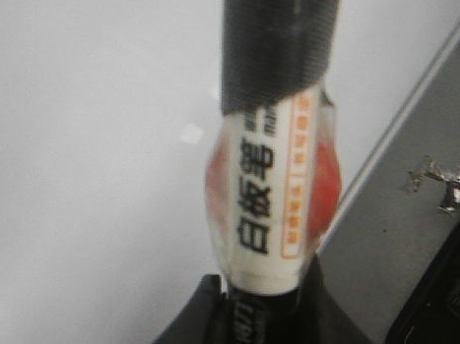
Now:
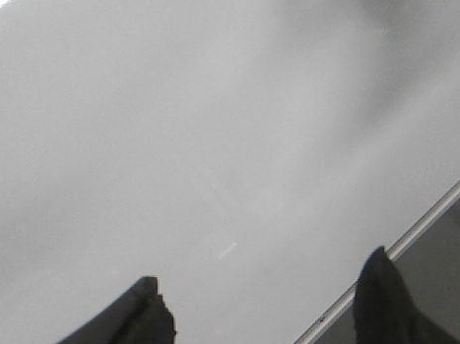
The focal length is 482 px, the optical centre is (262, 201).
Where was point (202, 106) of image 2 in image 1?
[125, 45]
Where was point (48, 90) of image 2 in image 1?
out of view
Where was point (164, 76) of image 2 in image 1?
[57, 21]
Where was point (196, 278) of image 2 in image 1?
[183, 243]
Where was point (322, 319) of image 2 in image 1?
hidden
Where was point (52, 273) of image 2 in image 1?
[15, 306]
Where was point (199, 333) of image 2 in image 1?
hidden
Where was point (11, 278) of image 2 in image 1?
out of view
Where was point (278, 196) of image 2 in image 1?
hidden
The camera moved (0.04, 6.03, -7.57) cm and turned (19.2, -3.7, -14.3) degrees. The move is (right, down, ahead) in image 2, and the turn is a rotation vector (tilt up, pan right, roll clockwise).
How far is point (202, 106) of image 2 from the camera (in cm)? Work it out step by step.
Same point in image 1: (125, 45)
Lens distortion: small
With the camera's turn undone = (125, 45) rotated by (-19.2, 3.7, 14.3) degrees = (185, 188)
Disparity in y = 188 - 106 = 82 px
Pixels from centre = 188 - 201 = -13 px
Depth = (focal length × move down - pixels from centre × move ahead) / disparity = (482 × 6.03 - (-13) × (-7.57)) / 82 = (2906.46 - 98.41) / 82 = 2808.05 / 82 = 34.2 cm
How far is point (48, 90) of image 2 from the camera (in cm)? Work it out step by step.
Same point in image 1: out of view, so can't triangulate
Depth by eye ≈ 28.7 cm
